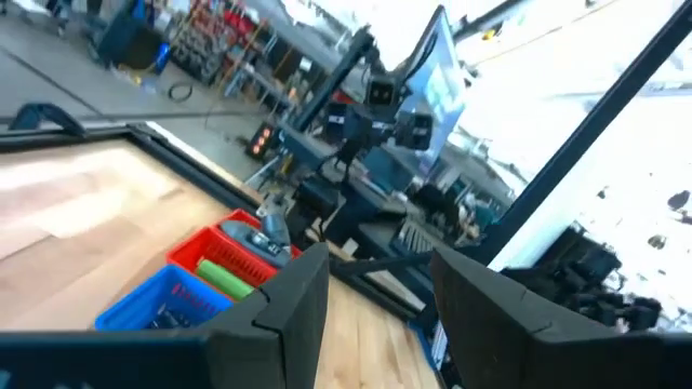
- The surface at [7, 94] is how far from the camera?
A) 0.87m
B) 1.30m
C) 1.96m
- C
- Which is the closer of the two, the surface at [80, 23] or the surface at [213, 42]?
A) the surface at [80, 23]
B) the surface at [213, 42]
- A
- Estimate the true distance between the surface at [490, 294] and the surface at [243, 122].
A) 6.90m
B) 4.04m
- B
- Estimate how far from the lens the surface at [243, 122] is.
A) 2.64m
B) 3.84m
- B
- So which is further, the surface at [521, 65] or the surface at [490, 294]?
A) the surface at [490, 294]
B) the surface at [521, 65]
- B
